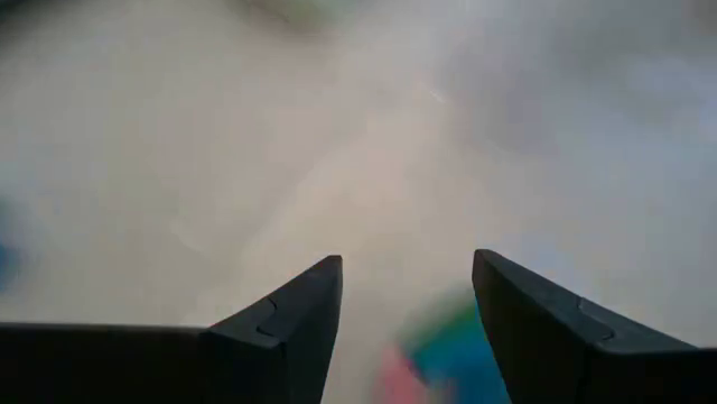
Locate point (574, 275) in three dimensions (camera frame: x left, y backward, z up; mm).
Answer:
(-153, -259, -50)

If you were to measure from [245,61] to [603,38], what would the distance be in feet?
0.996

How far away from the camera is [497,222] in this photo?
0.858 ft

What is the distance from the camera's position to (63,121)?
0.240m

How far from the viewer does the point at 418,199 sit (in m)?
0.258

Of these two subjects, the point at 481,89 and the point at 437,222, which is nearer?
the point at 437,222

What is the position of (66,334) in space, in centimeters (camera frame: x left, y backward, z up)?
(2.9, -3.5, -1.3)

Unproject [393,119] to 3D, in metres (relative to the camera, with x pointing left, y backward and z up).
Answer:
(-0.024, -0.270, 0.064)

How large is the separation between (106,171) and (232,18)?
0.470ft

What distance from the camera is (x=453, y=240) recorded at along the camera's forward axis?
25.5 cm

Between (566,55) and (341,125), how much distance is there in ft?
0.672

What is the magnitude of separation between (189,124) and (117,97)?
5.3cm

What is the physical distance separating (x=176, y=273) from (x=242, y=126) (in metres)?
0.107

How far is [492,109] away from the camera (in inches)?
11.15

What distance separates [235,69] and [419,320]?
0.220m

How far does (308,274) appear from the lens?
0.277ft

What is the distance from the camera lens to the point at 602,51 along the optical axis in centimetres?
31.1

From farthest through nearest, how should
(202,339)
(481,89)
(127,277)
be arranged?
1. (481,89)
2. (127,277)
3. (202,339)

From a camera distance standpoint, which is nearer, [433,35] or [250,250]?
[250,250]

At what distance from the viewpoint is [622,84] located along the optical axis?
1.002 ft

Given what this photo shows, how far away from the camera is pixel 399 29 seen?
0.952 ft

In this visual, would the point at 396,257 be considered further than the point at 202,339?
Yes

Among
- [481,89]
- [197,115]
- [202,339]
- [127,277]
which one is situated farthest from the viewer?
[481,89]
